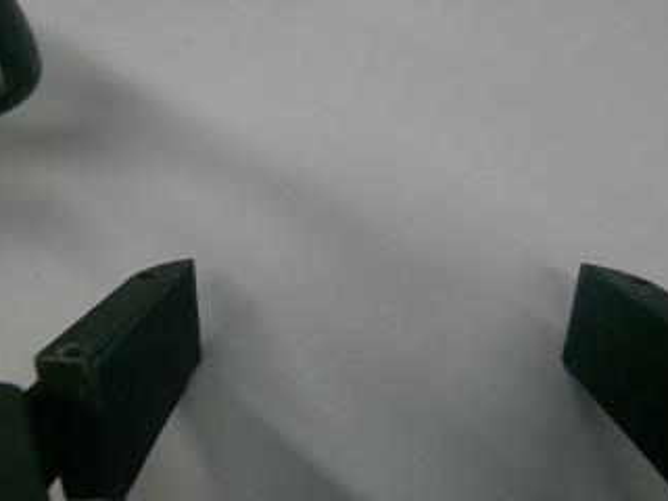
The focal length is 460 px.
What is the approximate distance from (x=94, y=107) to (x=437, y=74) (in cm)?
10.6

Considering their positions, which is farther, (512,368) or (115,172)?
(115,172)

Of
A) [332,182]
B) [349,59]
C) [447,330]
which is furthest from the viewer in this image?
[349,59]

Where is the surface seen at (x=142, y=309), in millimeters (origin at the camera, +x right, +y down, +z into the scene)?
(-28, 9, 68)

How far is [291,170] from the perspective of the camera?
125mm

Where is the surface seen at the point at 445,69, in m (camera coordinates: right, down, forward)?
(0.036, -0.058, 0.145)

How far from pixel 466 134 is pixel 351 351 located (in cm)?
7.3

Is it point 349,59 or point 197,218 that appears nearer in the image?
point 197,218

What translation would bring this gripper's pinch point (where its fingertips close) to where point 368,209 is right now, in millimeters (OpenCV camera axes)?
(-1, -17, 6)

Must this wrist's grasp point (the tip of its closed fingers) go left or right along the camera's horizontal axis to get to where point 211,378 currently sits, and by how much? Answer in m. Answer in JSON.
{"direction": "left", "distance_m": 0.036}

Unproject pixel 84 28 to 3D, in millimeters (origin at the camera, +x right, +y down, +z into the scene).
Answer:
(-85, -76, 155)

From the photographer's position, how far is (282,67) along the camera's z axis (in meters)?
0.145

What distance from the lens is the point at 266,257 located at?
0.367 feet

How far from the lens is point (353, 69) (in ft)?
0.475

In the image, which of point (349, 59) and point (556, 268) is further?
point (349, 59)

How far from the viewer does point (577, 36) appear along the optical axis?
0.504 ft

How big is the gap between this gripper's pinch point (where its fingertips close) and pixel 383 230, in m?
0.012

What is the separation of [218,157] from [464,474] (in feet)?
0.324

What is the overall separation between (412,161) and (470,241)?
0.029 metres

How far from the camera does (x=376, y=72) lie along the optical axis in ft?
0.474

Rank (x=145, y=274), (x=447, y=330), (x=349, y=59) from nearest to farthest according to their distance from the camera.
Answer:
(x=145, y=274)
(x=447, y=330)
(x=349, y=59)

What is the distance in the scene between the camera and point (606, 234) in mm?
115

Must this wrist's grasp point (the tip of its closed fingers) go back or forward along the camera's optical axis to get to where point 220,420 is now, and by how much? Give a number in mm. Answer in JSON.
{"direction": "back", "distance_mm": 19}

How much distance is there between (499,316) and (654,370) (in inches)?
1.51

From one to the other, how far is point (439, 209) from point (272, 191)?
44mm

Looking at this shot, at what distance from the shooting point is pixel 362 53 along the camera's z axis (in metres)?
0.149

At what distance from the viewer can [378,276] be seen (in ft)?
0.358
